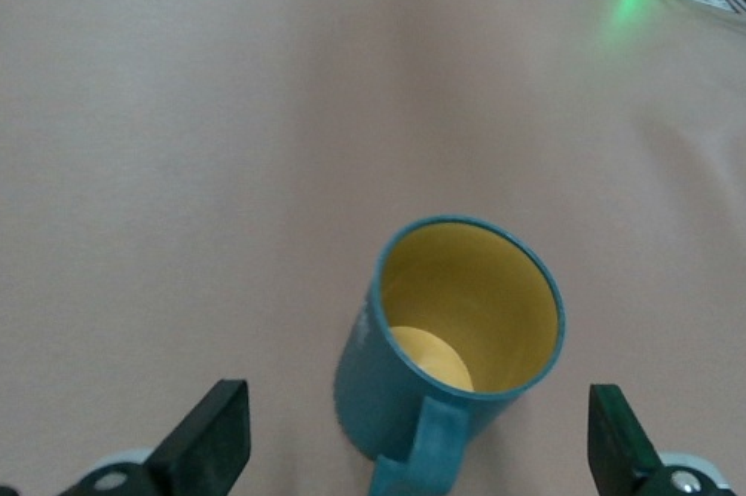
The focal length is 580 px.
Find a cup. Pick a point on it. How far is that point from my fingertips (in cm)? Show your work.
Where the fingertips would meet: pixel (420, 394), depth: about 16.4 cm
Cup: pixel (456, 333), depth: about 30.4 cm
Forward = object depth - fingertip depth = 30.4 - 16.4 = 14.0 cm
Right of the fingertips: about 1.1 cm
Down from the fingertips: about 2.0 cm
Distance = sqrt(forward^2 + right^2 + down^2) = sqrt(14.0^2 + 1.1^2 + 2.0^2) = 14.2 cm
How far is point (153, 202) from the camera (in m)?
0.32
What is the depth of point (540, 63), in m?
0.57
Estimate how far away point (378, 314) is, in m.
0.22
